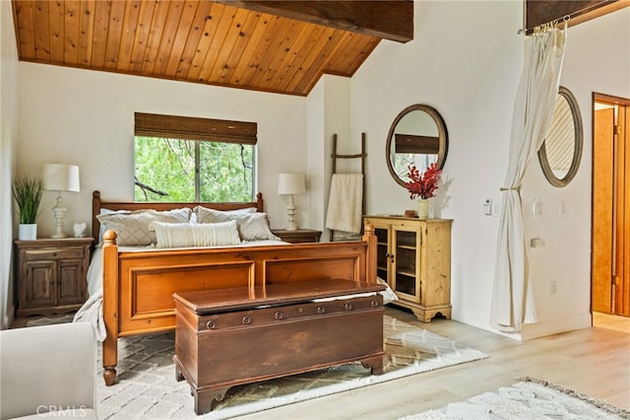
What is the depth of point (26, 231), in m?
4.273
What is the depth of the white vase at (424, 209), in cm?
441.0
